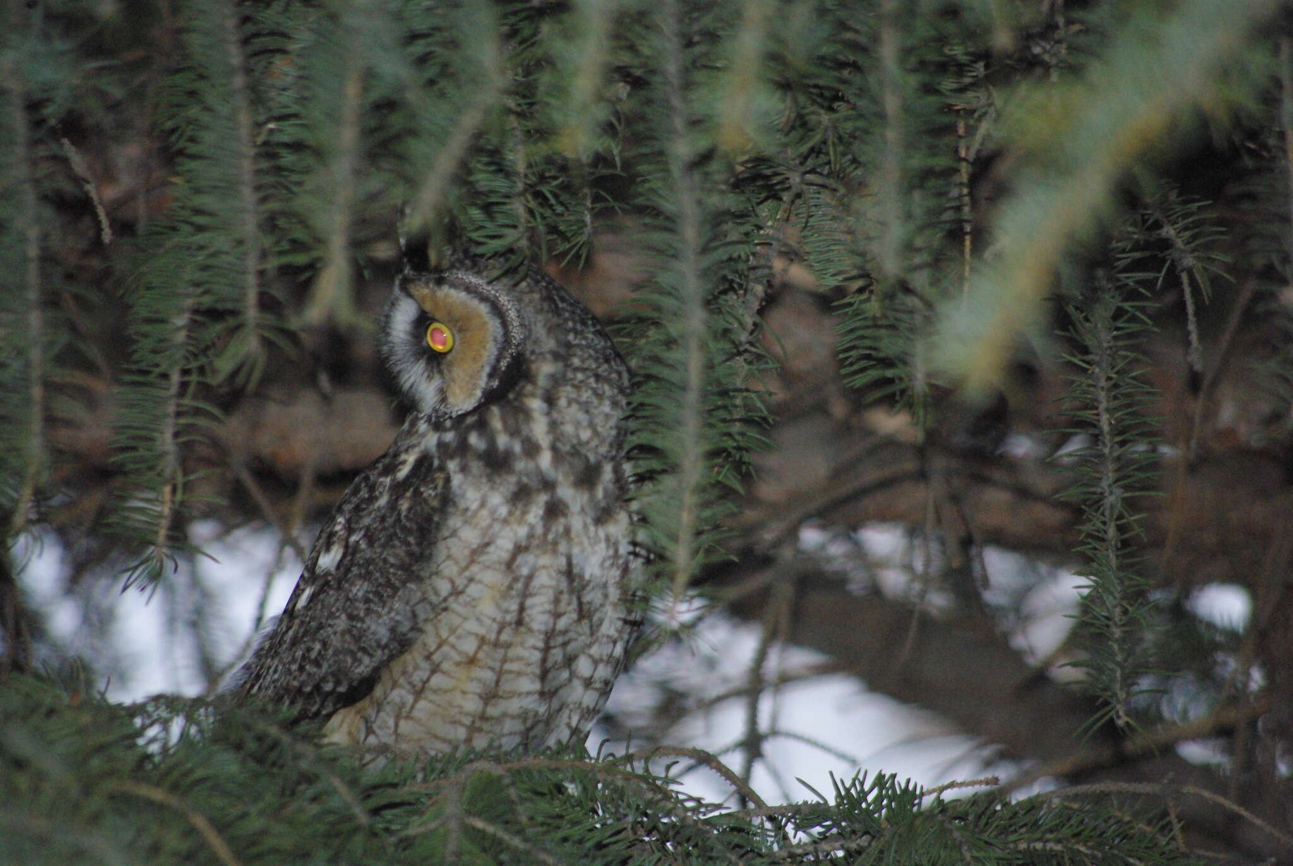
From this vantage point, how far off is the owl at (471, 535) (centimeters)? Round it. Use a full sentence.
The owl at (471, 535) appears at a camera distance of 69 centimeters.
